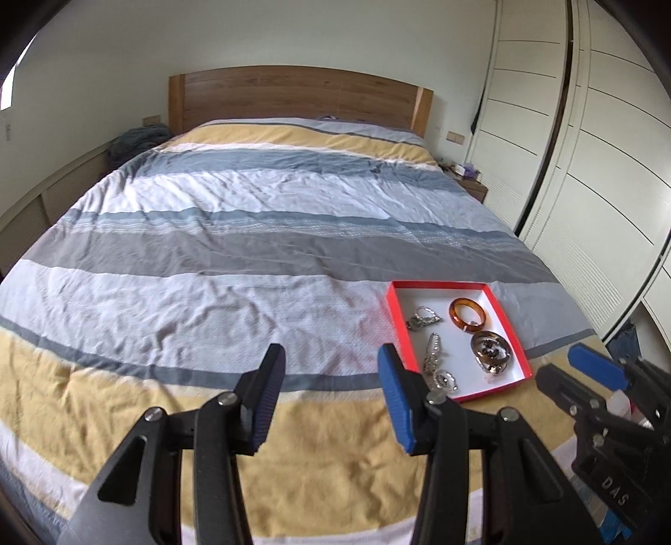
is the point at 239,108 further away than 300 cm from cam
no
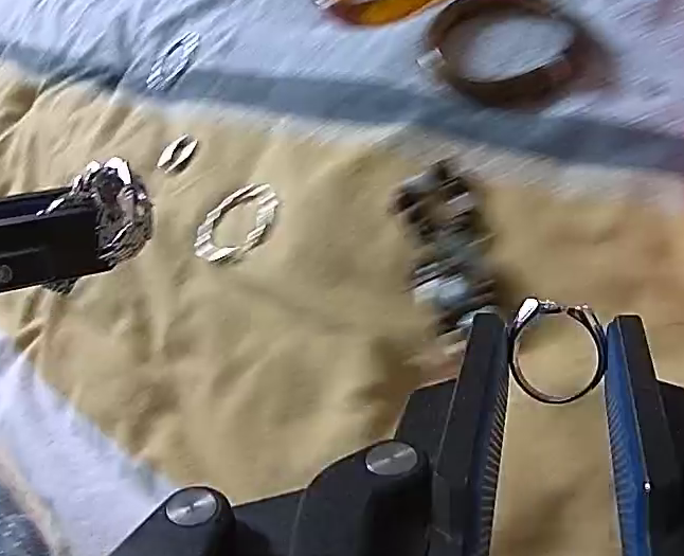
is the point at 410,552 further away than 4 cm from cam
yes
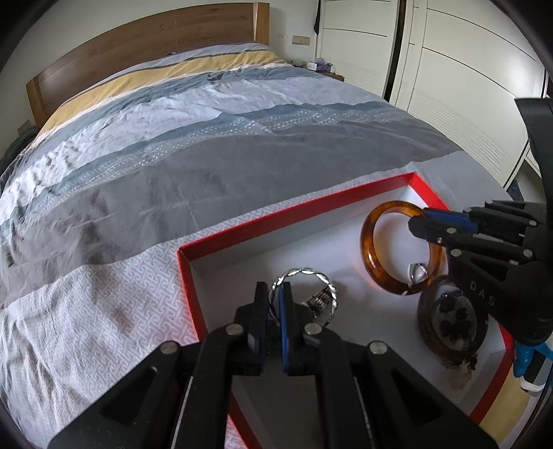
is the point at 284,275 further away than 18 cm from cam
no
